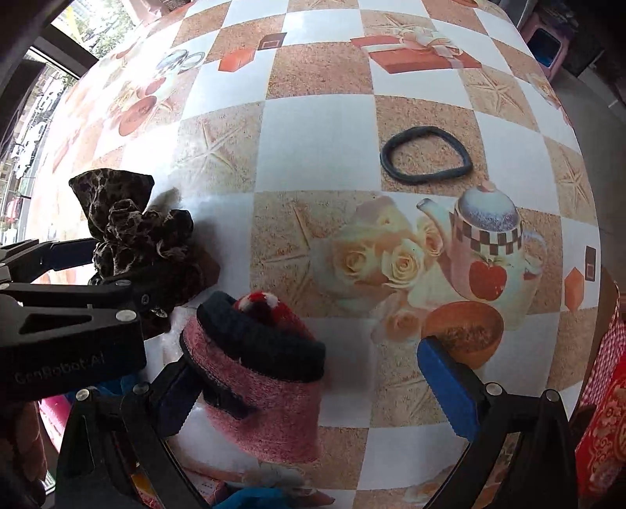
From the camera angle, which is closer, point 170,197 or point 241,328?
point 241,328

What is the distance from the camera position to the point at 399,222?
0.364 ft

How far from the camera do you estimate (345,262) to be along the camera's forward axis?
0.11 meters

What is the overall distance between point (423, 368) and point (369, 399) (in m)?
0.03

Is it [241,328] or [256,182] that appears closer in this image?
[241,328]

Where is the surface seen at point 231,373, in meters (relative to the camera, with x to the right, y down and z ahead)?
(-0.030, 0.038, 0.077)

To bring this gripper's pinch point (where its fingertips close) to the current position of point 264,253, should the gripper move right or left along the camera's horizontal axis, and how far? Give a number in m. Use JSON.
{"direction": "left", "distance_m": 0.027}

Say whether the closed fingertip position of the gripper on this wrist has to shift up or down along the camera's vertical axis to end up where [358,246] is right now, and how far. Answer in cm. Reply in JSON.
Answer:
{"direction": "up", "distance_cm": 4.6}

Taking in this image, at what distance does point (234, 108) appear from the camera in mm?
123

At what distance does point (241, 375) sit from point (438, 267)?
0.327 ft

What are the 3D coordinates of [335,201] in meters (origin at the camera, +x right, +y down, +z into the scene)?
(0.010, -0.032, 0.115)

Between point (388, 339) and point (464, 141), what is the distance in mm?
119

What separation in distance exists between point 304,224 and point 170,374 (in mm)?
90

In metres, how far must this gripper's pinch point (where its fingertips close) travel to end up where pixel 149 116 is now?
0.21

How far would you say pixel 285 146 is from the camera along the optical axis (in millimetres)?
119

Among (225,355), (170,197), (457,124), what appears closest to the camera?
(225,355)

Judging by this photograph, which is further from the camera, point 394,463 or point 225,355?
point 394,463

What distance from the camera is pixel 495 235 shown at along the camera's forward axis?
0.10 meters

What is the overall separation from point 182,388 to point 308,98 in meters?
0.16

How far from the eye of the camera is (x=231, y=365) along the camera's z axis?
0.253ft

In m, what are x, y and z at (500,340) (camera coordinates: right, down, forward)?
(0.104, 0.041, 0.102)

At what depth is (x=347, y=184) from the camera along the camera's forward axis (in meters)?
0.11

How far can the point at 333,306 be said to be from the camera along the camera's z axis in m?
0.12

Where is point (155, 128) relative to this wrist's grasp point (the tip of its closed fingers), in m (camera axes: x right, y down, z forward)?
(-0.124, -0.143, 0.003)

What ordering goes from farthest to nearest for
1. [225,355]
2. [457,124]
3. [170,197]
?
[170,197] > [457,124] > [225,355]

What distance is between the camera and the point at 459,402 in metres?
0.07

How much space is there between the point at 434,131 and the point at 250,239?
0.379 feet
